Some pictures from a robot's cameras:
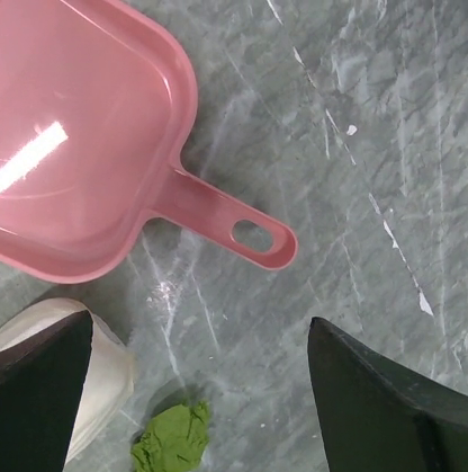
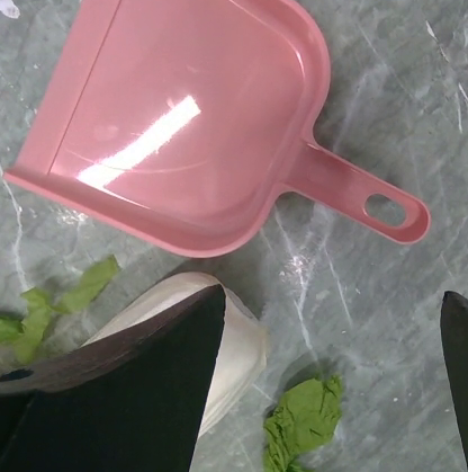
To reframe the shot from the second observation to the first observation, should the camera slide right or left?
right
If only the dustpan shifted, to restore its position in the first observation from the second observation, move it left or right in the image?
left
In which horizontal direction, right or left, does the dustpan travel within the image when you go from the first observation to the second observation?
right
